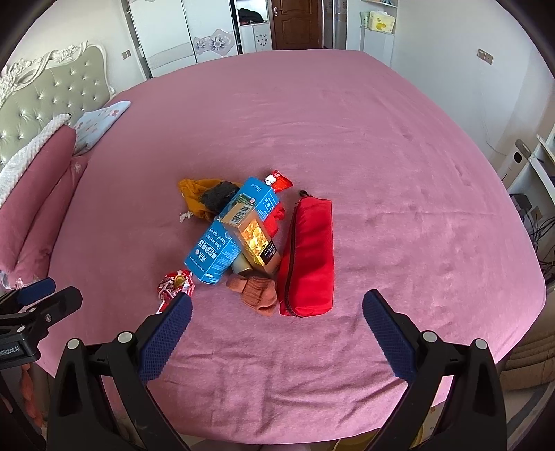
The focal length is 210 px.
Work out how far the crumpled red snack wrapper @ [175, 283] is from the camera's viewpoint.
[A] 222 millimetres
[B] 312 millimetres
[B] 312 millimetres
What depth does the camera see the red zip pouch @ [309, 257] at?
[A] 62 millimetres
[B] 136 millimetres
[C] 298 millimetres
[C] 298 millimetres
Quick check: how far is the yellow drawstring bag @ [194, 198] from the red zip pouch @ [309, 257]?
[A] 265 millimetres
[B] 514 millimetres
[A] 265 millimetres
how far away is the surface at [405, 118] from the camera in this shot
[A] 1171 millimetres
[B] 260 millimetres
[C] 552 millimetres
[C] 552 millimetres
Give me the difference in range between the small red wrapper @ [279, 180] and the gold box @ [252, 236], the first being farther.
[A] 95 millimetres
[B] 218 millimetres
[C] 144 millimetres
[C] 144 millimetres
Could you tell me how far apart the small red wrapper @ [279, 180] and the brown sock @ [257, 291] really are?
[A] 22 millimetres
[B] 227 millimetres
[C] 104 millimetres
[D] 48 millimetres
[B] 227 millimetres
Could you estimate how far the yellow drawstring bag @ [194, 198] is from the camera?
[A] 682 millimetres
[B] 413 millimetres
[B] 413 millimetres
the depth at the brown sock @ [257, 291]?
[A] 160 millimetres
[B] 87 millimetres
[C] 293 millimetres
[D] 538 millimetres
[C] 293 millimetres
